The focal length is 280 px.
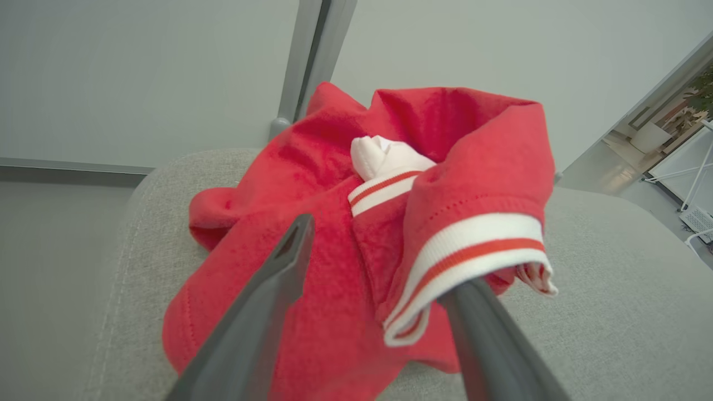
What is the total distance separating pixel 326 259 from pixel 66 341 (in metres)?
0.51

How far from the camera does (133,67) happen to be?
407 millimetres

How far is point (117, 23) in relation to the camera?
0.36 metres

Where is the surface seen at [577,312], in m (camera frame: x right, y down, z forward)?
(0.218, 0.111, 0.261)

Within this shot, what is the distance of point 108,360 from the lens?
5.60 inches

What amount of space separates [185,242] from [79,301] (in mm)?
404

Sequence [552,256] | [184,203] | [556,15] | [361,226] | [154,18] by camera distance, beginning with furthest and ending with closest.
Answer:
[556,15]
[154,18]
[552,256]
[184,203]
[361,226]

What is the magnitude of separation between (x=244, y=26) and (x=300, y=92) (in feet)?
0.47

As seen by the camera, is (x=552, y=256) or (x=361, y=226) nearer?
(x=361, y=226)

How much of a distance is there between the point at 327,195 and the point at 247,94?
44.2 cm

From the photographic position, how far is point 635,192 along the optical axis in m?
2.25

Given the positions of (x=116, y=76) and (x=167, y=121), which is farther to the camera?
(x=167, y=121)

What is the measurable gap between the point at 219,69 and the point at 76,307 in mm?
438

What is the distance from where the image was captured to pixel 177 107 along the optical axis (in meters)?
0.47

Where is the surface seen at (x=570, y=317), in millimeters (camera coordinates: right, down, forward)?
(203, 112, 253)

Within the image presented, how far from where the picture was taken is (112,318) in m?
0.16

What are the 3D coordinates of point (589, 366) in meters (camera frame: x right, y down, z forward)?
(0.195, 0.139, 0.218)

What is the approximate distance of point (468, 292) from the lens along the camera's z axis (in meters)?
0.07

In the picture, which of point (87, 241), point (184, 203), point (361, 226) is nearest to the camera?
point (361, 226)

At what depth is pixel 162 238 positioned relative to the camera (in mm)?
191

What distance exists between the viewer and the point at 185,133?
0.51m

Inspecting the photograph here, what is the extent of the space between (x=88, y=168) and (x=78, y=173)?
86mm

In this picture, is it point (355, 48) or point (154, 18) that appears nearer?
point (154, 18)
